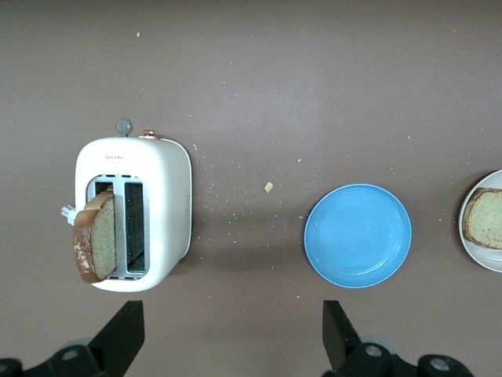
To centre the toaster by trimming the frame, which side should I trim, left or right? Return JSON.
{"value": "right"}
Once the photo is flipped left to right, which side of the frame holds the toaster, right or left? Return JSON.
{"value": "right"}
